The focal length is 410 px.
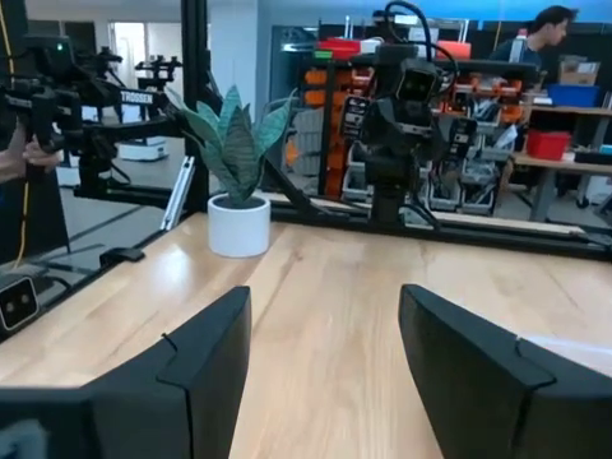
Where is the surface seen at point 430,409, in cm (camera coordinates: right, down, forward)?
(2.7, 3.9, 8.9)

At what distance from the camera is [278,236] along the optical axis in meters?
0.71

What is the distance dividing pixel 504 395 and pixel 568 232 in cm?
82.9

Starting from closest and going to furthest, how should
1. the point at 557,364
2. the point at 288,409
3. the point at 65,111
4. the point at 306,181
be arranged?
the point at 557,364 → the point at 288,409 → the point at 65,111 → the point at 306,181

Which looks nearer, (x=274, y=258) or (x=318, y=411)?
(x=318, y=411)

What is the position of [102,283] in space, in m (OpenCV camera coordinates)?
(-0.260, 0.069, 0.512)

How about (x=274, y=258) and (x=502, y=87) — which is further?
(x=502, y=87)

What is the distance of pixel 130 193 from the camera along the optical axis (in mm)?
833

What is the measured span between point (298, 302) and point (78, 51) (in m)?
0.65

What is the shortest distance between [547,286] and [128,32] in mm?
5010

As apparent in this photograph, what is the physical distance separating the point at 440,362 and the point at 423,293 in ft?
0.07

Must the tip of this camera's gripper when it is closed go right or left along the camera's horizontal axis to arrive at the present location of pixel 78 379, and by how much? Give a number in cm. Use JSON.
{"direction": "left", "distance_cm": 20.6}

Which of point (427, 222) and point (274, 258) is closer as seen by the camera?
point (274, 258)

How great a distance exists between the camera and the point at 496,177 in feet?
7.58

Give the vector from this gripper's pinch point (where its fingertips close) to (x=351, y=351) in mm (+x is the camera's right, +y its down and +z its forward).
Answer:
(40, 105, 311)

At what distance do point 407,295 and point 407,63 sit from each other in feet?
1.76

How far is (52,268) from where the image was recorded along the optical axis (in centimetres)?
226.1

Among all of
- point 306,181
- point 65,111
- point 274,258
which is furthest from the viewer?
point 306,181

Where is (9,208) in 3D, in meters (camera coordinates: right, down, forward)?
(-1.643, -0.117, 2.181)

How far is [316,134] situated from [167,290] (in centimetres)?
243.2

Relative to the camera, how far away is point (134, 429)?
4.3cm

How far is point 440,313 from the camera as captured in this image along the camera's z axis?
0.09 metres

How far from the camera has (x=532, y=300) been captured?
1.800ft

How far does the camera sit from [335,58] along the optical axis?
2651mm

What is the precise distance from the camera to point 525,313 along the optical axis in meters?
0.52

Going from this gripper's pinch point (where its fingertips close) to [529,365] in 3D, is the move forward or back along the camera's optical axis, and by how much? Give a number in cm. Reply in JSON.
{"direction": "back", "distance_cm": 4.5}

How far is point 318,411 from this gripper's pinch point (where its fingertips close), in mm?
264
